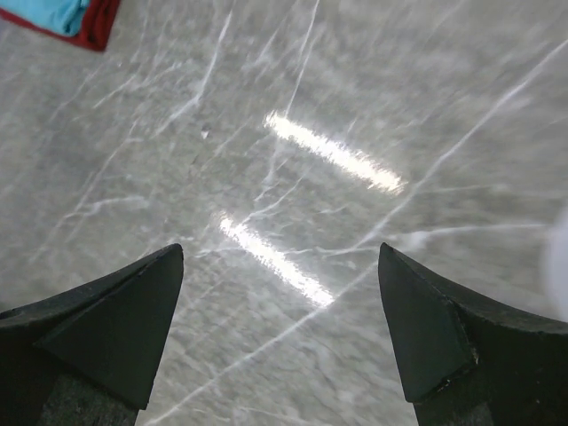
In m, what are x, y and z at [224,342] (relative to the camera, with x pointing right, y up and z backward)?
(-0.065, -0.127, -0.338)

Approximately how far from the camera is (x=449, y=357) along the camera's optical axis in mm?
81

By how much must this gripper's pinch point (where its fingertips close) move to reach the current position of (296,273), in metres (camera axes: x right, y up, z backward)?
(0.011, -0.037, -0.158)

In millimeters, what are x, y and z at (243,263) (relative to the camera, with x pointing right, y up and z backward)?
(-45, -50, -333)

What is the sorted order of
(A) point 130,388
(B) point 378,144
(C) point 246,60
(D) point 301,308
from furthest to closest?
(C) point 246,60, (D) point 301,308, (B) point 378,144, (A) point 130,388

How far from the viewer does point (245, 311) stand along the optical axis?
12.97 inches

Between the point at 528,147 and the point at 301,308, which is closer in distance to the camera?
the point at 528,147

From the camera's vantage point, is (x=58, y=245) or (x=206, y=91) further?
(x=58, y=245)

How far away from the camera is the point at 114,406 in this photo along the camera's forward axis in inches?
3.68

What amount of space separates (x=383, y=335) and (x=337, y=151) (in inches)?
6.06

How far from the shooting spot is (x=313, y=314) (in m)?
0.298

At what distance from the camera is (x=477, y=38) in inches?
9.95

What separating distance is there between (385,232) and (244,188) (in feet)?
0.460

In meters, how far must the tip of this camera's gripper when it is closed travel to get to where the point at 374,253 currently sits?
0.148

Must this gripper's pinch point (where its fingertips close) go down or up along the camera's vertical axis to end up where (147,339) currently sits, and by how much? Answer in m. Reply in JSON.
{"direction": "down", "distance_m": 0.024}

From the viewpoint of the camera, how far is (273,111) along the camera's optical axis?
1.075ft

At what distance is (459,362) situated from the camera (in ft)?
0.251

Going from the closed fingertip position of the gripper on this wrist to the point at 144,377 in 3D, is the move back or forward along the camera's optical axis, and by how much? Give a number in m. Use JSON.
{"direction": "back", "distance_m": 0.038}

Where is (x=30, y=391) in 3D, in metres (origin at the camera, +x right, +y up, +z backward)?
(-0.049, -0.034, -0.065)

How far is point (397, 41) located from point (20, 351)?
302mm

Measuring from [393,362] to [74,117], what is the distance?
49.1cm

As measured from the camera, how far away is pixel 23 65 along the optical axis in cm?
53.7

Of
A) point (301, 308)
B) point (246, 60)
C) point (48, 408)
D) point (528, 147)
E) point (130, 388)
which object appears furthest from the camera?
point (246, 60)

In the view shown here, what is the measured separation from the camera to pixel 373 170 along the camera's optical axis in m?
0.282

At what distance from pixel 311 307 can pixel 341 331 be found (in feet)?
0.102

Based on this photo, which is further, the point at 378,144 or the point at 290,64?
the point at 290,64

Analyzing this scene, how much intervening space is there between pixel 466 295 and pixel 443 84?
0.218 metres
